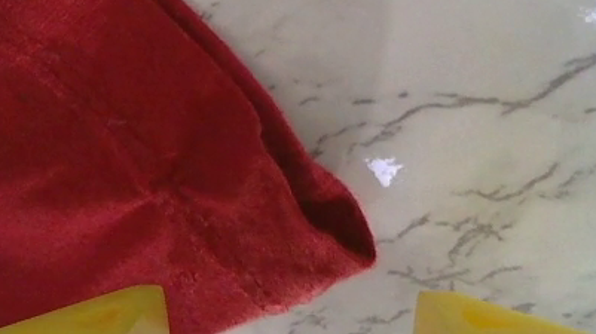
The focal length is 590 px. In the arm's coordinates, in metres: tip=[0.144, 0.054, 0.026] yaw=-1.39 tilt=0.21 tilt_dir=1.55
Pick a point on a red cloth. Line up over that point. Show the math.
Red cloth: at (42, 140)
Spot straight below the gripper: (308, 263)
Error right in the picture ≈ -0.051 m
Error up in the picture ≈ 0.020 m
Picture right, in the arm's axes = (cos(yaw), sin(yaw)) = (cos(-1.39), sin(-1.39)) = (0.180, -0.984)
Picture up, in the arm's axes = (-sin(yaw), cos(yaw)) = (0.984, 0.180)
Move = error right × picture right + error up × picture up = -0.051 × (0.180, -0.984) + 0.020 × (0.984, 0.180) = (0.011, 0.054) m
New position = tip + move = (0.144, 0.054) + (0.011, 0.054) = (0.155, 0.108) m
Length of the move = √(0.011² + 0.054²) = 0.055 m
Lined up before moving (within 0.02 m)? 0.055 ≥ 0.02, so no
